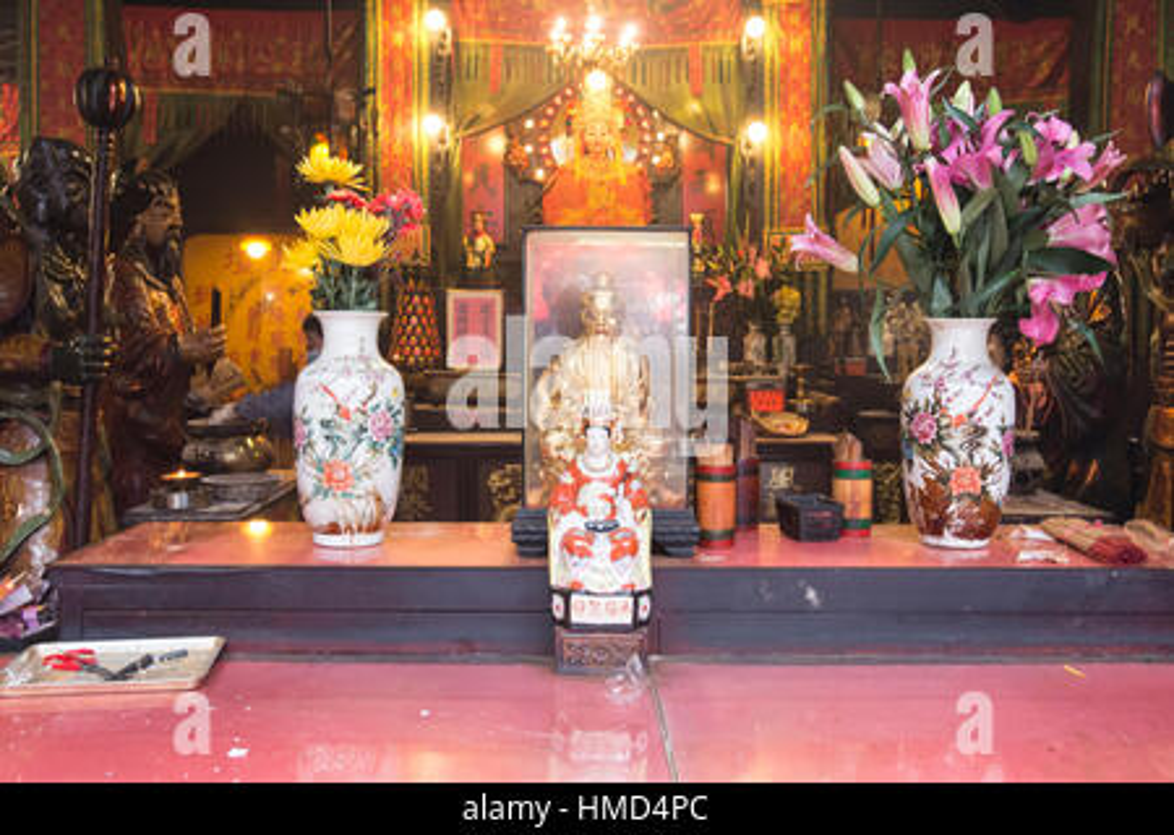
Guess how far the floral painted vase at (348,434) is from the lens.
Roughly 2.44 m
Estimate how far from the lens point (969,400) is.
Roughly 2.42 m
What's the distance to the golden deity statue at (593,384) from the camera position?
Roughly 2.43 m
Distance of the pink lily bouquet at (977,207) from the lens?
Roughly 2.35 m
Point (554,327) is less than 4 m from camera, true? (yes/no)
Yes
Distance between the floral painted vase at (348,434) and the golden deity statue at (593,384) please
Roughly 0.39 m
